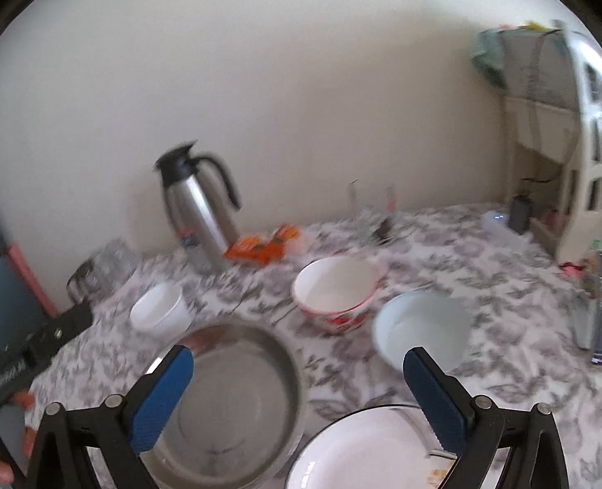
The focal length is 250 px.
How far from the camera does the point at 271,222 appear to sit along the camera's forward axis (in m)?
0.635

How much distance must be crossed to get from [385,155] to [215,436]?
0.594m

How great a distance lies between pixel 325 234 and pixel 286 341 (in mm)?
315

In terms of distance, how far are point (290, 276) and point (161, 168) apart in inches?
12.84

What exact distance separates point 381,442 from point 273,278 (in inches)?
12.97

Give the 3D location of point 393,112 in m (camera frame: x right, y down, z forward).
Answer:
(0.201, -0.292, 0.475)

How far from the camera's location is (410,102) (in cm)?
45.7

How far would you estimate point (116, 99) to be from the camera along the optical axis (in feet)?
1.534

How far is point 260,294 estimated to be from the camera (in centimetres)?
42.8

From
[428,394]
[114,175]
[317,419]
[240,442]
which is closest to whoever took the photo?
[428,394]

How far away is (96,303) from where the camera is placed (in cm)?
55.4

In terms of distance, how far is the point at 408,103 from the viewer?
459mm

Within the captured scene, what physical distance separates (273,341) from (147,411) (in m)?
0.219

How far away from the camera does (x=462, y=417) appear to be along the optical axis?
0.051 meters

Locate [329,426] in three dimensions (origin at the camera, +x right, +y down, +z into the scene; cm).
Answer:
(2.9, 17.3, 19.5)

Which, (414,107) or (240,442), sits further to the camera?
(414,107)

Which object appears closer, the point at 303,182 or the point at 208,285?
the point at 208,285

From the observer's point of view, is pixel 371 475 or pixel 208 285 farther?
pixel 208 285

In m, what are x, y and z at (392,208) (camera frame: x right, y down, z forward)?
(0.164, -0.068, 0.434)

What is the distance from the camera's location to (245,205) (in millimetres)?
617

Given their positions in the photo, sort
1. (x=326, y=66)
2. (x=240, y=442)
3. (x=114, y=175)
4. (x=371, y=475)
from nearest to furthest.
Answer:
(x=371, y=475), (x=240, y=442), (x=326, y=66), (x=114, y=175)

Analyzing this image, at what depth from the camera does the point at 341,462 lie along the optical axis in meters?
0.176

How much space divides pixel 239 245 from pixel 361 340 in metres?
0.310
